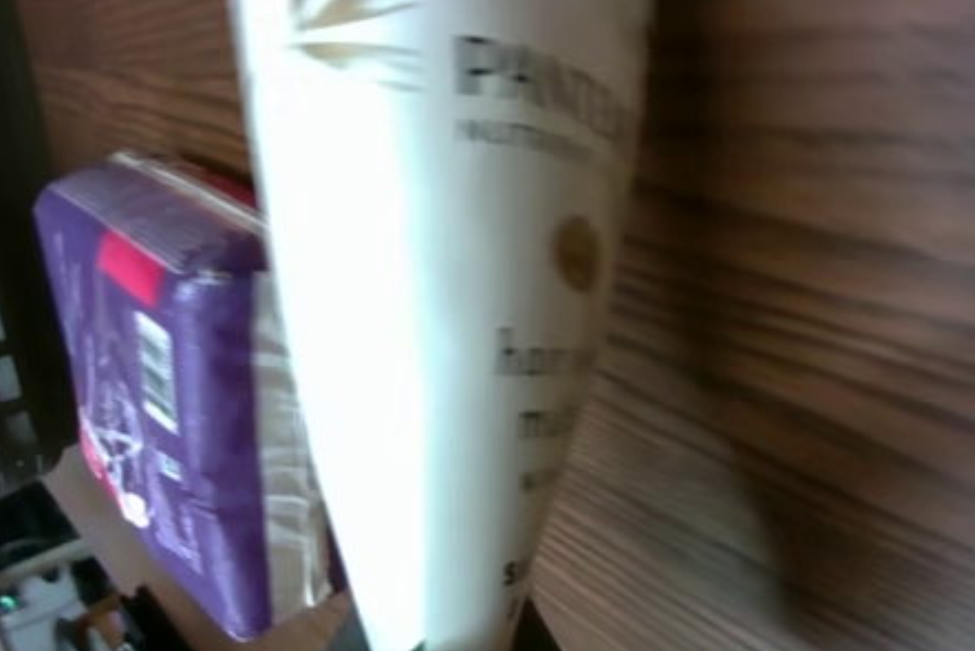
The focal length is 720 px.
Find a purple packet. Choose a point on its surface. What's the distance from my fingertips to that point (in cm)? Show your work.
Where the fingertips would meet: pixel (440, 635), depth ≈ 9.5 cm
Purple packet: pixel (151, 235), depth ≈ 19.6 cm
Forward = object depth − fingertip depth = 19.6 − 9.5 = 10.1 cm
Right of the fingertips ≈ -8.0 cm
Down from the fingertips ≈ -7.3 cm
Straight-line distance = √(forward² + right² + down²) = √(10.1² + (-8.0)² + (-7.3)²) = 14.8 cm
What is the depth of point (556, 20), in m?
0.071
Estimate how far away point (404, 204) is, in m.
0.070
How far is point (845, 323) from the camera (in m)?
0.114
